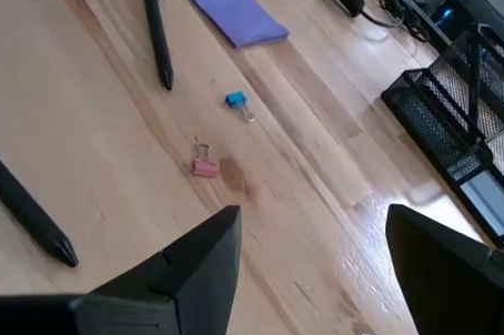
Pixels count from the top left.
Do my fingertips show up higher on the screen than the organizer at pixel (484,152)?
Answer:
No.
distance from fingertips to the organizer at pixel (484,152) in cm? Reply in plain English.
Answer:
approx 34.5 centimeters
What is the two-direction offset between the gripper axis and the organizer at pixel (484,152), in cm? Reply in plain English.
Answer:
It's 20.3 centimeters right and 7.4 centimeters down.
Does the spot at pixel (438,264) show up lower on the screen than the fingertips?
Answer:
Yes.
